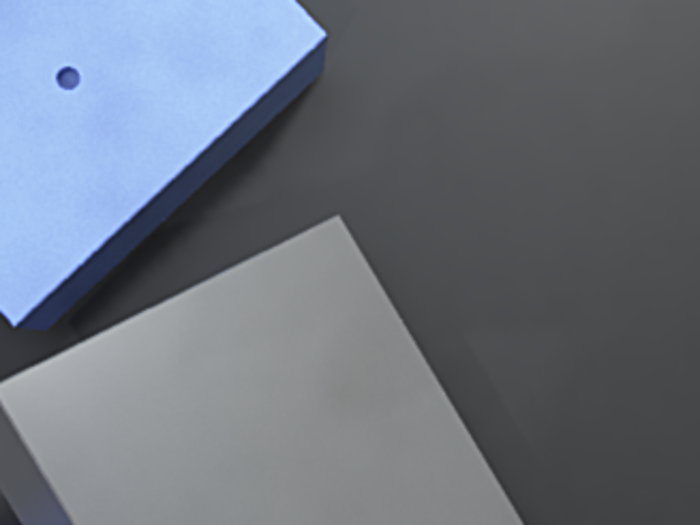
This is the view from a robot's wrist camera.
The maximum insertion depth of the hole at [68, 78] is 5 mm.
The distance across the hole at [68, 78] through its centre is 7 mm.
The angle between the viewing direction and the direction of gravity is 7 deg.
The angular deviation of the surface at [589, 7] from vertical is 90 deg.
